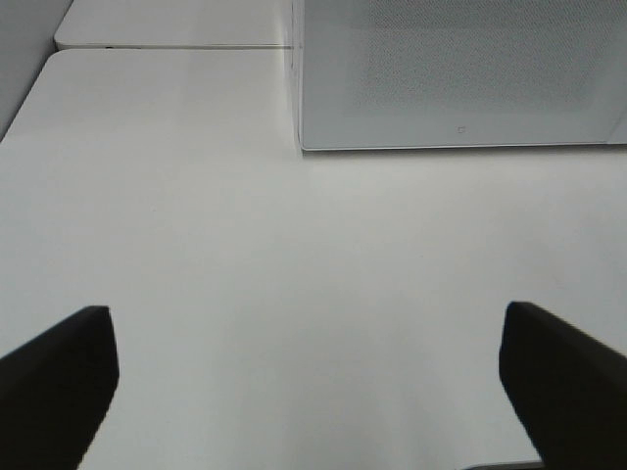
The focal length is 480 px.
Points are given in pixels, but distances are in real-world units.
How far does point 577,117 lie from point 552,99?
0.136ft

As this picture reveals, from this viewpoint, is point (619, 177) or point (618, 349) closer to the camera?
point (618, 349)

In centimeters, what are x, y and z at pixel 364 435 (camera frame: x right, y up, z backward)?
(3.8, -15.7, -34.5)

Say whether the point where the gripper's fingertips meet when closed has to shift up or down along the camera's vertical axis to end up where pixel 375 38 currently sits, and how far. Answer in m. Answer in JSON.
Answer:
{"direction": "up", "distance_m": 0.185}

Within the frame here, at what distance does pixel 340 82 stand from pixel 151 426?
33.0cm

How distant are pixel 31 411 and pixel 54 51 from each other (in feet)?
2.449

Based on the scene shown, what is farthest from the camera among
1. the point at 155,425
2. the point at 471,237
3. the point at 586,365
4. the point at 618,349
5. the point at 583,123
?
the point at 583,123

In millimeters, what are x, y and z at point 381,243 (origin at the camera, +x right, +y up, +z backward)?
(66, -28, -457)

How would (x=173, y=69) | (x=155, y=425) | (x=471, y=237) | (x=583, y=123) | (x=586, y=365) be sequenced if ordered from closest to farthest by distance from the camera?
(x=586, y=365)
(x=155, y=425)
(x=471, y=237)
(x=583, y=123)
(x=173, y=69)

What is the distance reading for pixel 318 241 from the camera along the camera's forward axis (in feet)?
1.508

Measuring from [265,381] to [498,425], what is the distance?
172mm

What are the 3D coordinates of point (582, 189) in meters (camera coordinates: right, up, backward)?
(0.279, 0.025, -0.504)

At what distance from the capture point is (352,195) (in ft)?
1.636

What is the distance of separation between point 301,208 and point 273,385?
18.2 cm

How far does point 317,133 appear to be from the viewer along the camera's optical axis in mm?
504

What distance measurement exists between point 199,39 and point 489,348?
56.7 centimetres

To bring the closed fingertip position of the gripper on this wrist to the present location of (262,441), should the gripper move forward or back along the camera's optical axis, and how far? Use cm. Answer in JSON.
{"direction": "forward", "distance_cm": 22.1}

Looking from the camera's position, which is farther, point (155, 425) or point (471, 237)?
point (471, 237)

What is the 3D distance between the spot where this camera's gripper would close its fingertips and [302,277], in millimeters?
313

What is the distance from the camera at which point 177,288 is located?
0.425m

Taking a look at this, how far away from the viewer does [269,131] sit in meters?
0.567

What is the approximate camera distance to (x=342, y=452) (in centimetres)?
33.7

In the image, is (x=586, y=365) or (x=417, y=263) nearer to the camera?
(x=586, y=365)

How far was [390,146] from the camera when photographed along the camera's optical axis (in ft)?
1.726

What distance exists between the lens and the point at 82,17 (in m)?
0.744

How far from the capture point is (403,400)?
0.361m

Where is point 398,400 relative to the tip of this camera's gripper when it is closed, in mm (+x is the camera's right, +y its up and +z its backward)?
(64, -107, -240)
